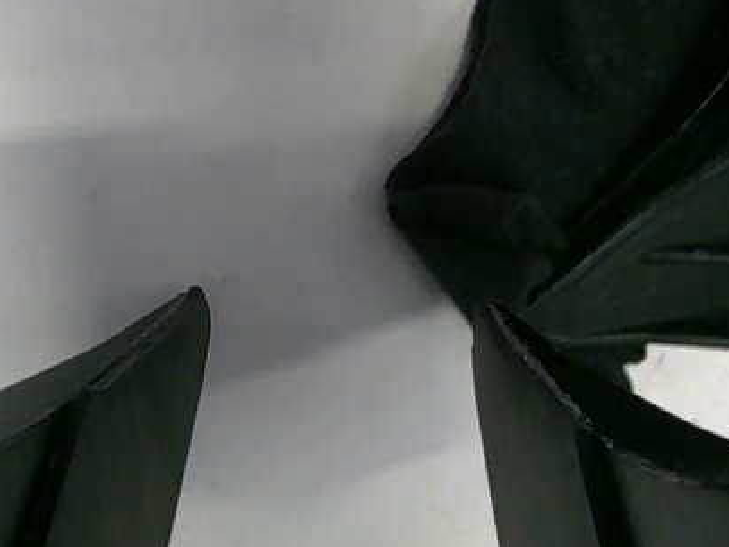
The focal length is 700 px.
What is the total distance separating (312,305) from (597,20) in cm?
9.4

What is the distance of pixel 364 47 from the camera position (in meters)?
0.145

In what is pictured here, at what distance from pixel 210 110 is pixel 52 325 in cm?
5.4

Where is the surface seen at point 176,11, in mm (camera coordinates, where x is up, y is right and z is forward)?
(49, -35, 127)

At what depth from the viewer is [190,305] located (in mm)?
139

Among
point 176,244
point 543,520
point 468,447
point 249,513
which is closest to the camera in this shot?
point 543,520

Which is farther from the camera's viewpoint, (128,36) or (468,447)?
(468,447)

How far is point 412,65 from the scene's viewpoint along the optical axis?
151 millimetres

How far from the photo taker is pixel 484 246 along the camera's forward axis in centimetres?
16.9

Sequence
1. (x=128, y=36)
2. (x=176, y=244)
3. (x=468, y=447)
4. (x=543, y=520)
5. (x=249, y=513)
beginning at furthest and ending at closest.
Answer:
(x=468, y=447)
(x=249, y=513)
(x=176, y=244)
(x=128, y=36)
(x=543, y=520)

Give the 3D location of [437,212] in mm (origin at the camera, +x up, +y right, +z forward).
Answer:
(14, 17, 164)

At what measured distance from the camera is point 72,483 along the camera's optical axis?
8.5 cm

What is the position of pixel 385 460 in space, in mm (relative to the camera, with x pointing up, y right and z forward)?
(-51, 6, 197)

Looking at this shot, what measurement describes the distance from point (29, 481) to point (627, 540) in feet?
0.197

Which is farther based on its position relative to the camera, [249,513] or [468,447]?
[468,447]

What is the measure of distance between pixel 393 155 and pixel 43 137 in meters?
0.073

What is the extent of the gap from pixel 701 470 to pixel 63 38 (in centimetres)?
11.8

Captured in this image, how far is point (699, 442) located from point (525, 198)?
9.9 centimetres

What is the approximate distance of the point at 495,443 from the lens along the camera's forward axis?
12.7 cm

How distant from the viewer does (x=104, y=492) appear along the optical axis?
9.6 cm

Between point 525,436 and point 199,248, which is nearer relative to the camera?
point 525,436

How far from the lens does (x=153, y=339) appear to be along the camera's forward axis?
0.380 feet

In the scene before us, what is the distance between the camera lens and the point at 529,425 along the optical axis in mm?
101
